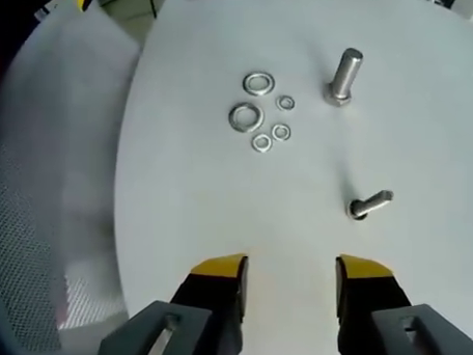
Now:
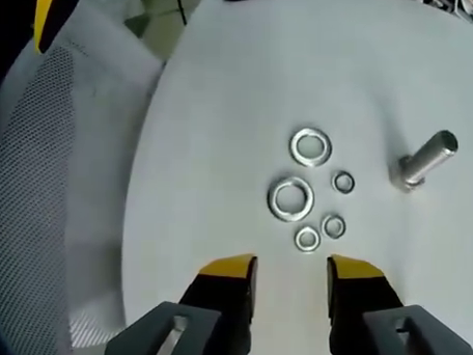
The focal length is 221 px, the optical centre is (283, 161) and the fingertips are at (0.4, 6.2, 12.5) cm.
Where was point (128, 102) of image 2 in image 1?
[113, 81]
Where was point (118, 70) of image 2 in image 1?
[104, 57]
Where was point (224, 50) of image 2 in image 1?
[189, 31]
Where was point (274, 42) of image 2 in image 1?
[228, 21]
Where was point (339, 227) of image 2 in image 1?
[286, 132]
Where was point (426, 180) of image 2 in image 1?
[352, 94]
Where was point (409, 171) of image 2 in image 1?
[335, 87]
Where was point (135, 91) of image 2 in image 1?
[118, 72]
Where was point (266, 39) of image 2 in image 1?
[221, 20]
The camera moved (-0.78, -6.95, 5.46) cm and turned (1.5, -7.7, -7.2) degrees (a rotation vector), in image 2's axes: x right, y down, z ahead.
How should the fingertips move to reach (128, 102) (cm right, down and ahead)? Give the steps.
Same point in image 1: (113, 81)
Lens distortion: too large to triangulate
Depth ≈ 20.1 cm
Right of the camera ≈ -17.9 cm
Down from the camera ≈ -6.8 cm
Offset = (right, down, depth) - fingertips = (-17.9, -6.8, 20.1) - (0.4, 6.2, 12.5) = (-18.3, -13.0, 7.6) cm
Between the fingers? no
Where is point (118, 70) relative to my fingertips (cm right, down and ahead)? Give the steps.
Same point in image 1: (104, 57)
Lens distortion: too large to triangulate
Depth ≈ 18.5 cm
Right of the camera ≈ -19.0 cm
Down from the camera ≈ -10.6 cm
Offset = (right, down, depth) - fingertips = (-19.0, -10.6, 18.5) - (0.4, 6.2, 12.5) = (-19.4, -16.8, 6.0) cm
Between the fingers? no
